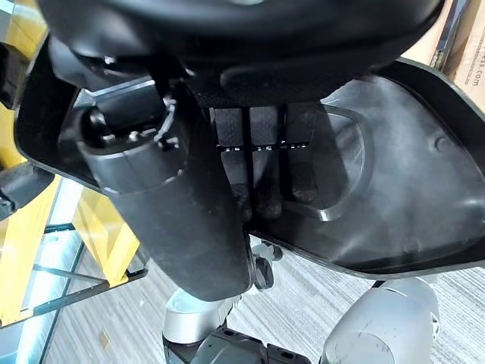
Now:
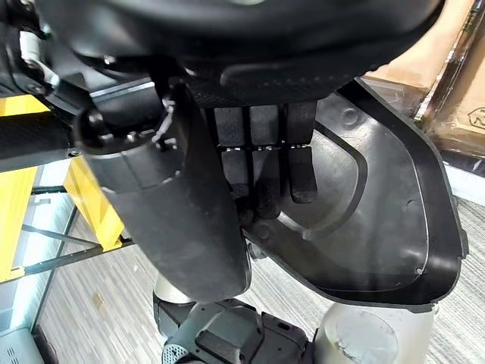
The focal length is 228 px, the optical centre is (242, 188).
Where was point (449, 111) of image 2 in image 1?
hidden
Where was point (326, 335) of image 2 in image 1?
[327, 358]
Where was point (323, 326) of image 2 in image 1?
[325, 350]
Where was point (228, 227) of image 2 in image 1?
on the gripper
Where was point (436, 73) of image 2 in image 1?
hidden
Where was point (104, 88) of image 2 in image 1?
on the gripper
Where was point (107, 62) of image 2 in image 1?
on the gripper
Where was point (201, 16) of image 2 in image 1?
on the gripper
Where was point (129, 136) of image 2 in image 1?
on the gripper
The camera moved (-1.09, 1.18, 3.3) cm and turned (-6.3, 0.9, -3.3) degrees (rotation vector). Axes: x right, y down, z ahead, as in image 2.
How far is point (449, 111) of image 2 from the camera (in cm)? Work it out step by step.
Match in image 1: hidden, so can't triangulate
Estimated depth ~ 29.6 cm
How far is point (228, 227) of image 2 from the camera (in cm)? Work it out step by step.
Match in image 1: it moves with the camera, so can't triangulate
Estimated depth ~ 7.7 cm
